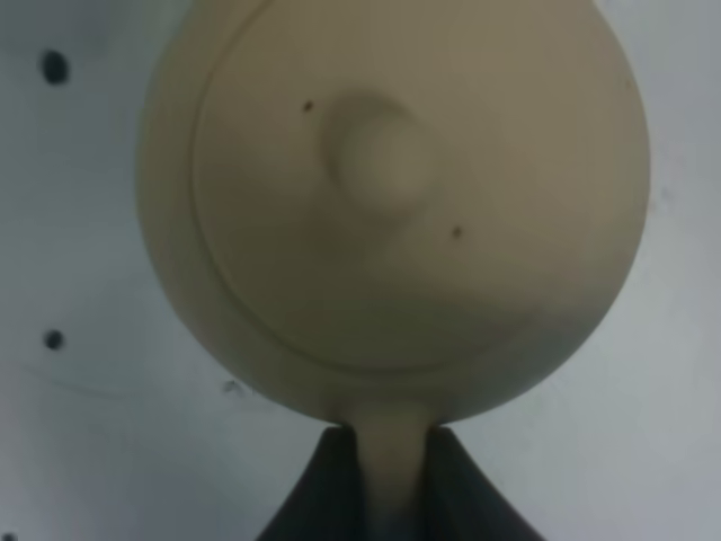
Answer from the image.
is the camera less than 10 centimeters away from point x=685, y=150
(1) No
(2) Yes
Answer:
1
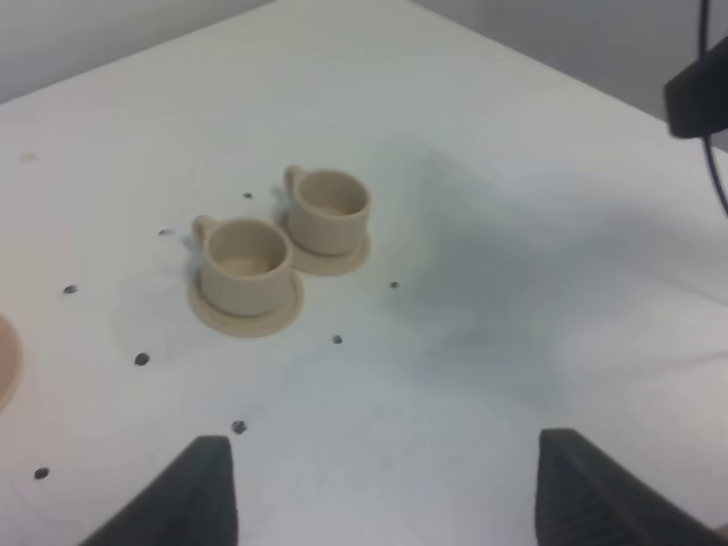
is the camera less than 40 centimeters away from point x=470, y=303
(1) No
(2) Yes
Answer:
1
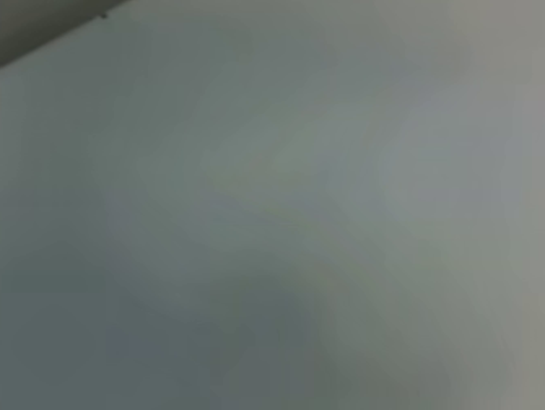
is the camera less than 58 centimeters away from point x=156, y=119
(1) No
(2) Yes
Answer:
2
